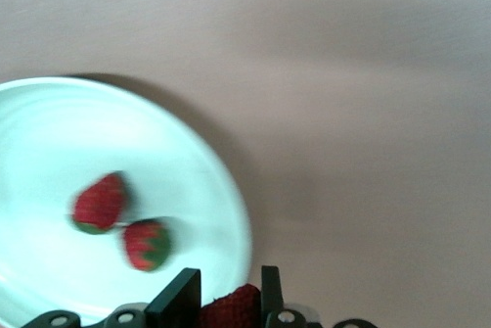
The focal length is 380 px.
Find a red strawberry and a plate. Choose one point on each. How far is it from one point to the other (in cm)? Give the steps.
Red strawberry: at (101, 205), depth ≈ 21.4 cm
Plate: at (24, 144), depth ≈ 22.4 cm
Gap across the image ≈ 6.1 cm
Depth gap = 22.4 - 21.4 = 1.0 cm
Total distance = √(gap across the image² + depth gap²) = √(6.1² + 1.0²) = 6.2 cm
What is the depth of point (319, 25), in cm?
19.9
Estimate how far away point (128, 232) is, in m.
0.229
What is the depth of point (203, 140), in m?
0.225
